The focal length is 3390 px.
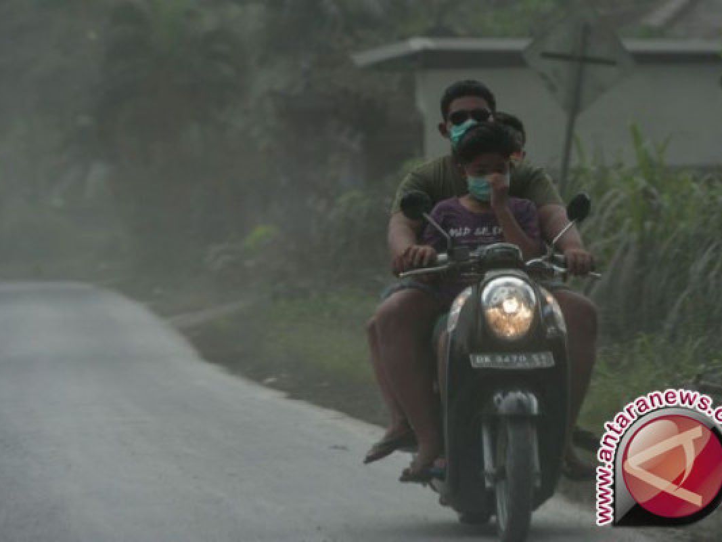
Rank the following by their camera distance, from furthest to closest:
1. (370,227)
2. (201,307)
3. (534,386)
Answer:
1. (201,307)
2. (370,227)
3. (534,386)

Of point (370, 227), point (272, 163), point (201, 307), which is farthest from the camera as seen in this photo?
point (272, 163)

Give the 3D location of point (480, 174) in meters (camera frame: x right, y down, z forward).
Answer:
(0.49, -0.39, 13.86)

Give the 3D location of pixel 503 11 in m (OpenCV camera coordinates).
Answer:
(3.26, -5.96, 77.89)

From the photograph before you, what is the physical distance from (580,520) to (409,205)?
2019mm

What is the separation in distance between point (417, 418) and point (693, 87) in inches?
1330

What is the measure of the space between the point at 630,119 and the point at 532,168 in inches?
1248

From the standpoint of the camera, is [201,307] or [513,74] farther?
[201,307]

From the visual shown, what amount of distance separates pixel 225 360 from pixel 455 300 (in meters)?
21.1

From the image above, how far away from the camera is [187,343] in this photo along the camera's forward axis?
1581 inches

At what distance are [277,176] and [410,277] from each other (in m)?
51.8

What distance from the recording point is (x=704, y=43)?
1861 inches

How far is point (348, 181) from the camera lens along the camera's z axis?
58406mm

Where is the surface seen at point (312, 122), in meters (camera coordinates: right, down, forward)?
(-0.85, -2.61, 59.65)

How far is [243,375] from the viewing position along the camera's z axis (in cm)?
3059

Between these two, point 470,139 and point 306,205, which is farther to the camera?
point 306,205

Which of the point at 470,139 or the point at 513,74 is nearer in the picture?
the point at 470,139

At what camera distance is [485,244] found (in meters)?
13.8

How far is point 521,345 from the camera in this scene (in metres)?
12.6

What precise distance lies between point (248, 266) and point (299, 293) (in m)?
17.4

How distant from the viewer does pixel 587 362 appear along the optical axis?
13.7 m

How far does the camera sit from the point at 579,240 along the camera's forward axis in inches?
558

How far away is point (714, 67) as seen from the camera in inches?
1870
